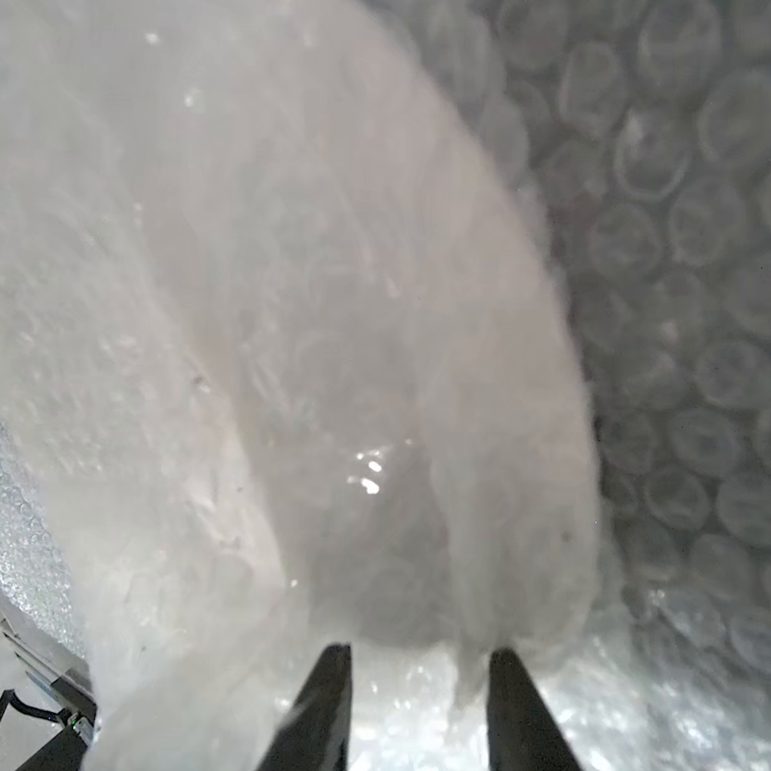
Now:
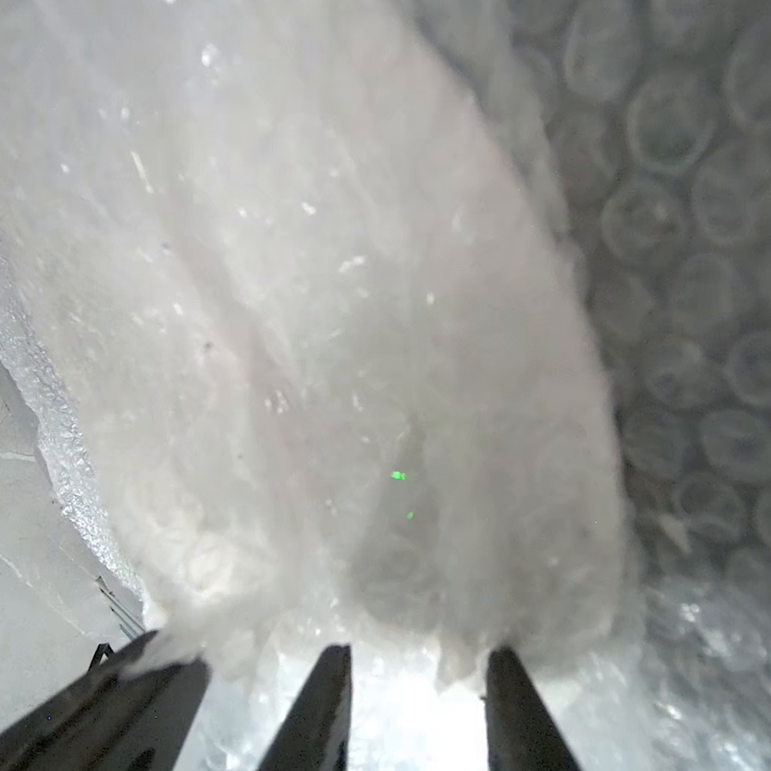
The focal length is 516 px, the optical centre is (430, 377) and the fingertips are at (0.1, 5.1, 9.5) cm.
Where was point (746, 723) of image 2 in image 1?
[704, 696]
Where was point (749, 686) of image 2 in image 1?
[708, 661]
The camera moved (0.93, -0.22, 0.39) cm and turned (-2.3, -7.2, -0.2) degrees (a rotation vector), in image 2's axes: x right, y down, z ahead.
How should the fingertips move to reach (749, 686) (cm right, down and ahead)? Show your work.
Match in image 1: (708, 661)
Lens distortion: small
With the camera's turn undone = (708, 661) rotated by (2.3, 7.2, 0.2) degrees = (790, 657)
Shift in x = 790 − 749 = 41 px
Pixels from centre = 790 − 430 = 360 px
Depth = (focal length × move right − pixels from centre × move ahead) / shift = (516 × 0.93 − 360 × 0.39) / 41 = (479.88 − 140.4) / 41 = 339.48 / 41 = 8.3 cm
Right of the camera ≈ 5.1 cm
Down from the camera ≈ 4.6 cm
From the fingertips = (right, down, depth) − fingertips = (5.1, 4.6, 8.3) − (0.1, 5.1, 9.5) = (5.0, -0.5, -1.2) cm
Would closing now pinch that exact spot? no
